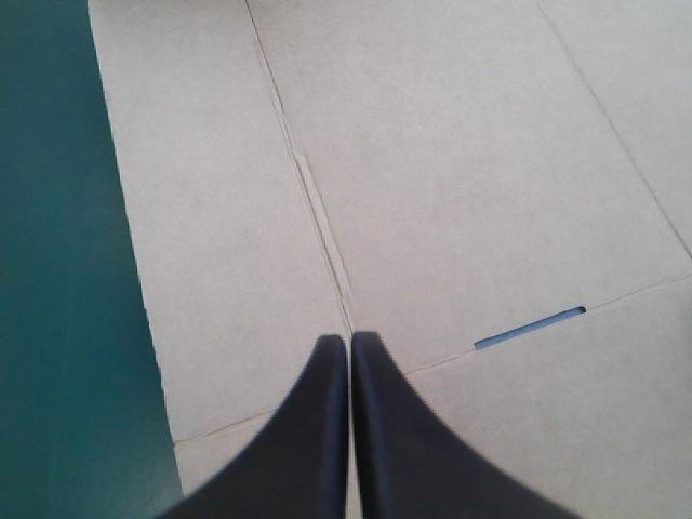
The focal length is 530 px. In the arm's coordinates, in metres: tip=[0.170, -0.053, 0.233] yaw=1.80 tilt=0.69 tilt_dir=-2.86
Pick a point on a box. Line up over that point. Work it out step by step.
Box: pixel (433, 162)
Going straight down, the gripper lands at: (361, 396)
Offset right in the image ≈ 0.046 m
Offset up in the image ≈ 0.128 m
Image right, in the arm's axes = (cos(yaw), sin(yaw)) = (cos(1.80), sin(1.80)) = (-0.227, 0.974)
Image up, in the arm's axes = (-sin(yaw), cos(yaw)) = (-0.974, -0.227)
Move = offset right * image right + offset up * image up = 0.046 * (-0.227, 0.974) + 0.128 * (-0.974, -0.227) = (-0.135, 0.016) m
New position = tip + move = (0.170, -0.053) + (-0.135, 0.016) = (0.035, -0.037) m
Length of the move = sqrt((-0.135)^2 + 0.016^2) = 0.136 m
Lined up already (within 0.02 m)? 0.136 >= 0.02, so no
